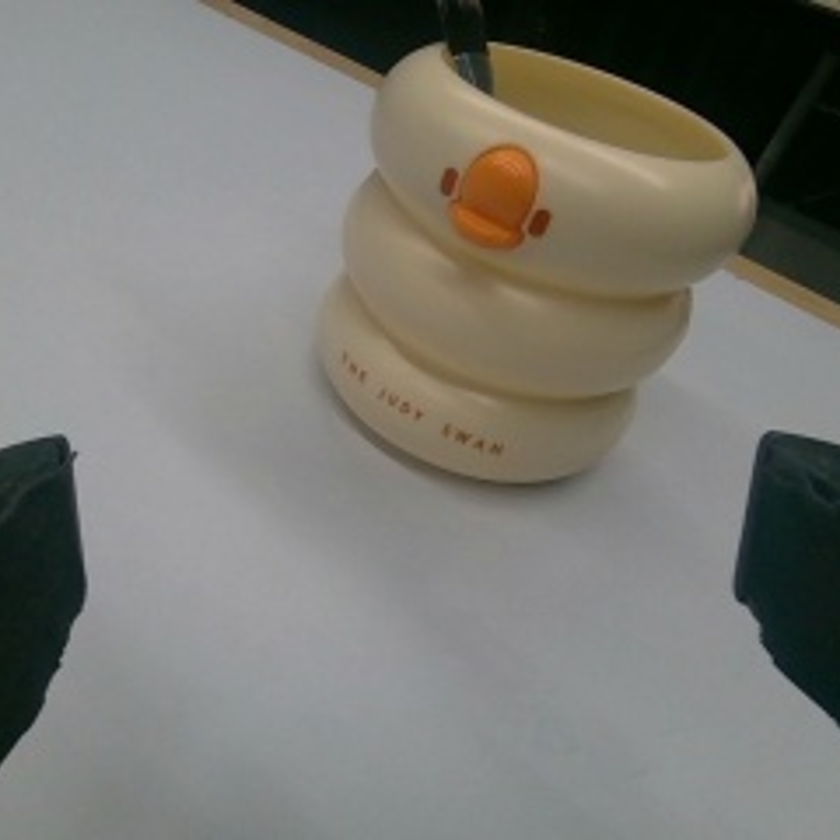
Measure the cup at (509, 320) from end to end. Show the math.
Physical size ≈ 12.9 cm
Endpoints: (459, 473), (593, 72)
Size in the image = √((593 − 459)² + (473 − 72)²) = 423 px
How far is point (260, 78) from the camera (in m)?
0.465
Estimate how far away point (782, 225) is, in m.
1.543
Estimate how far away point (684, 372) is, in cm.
30.6
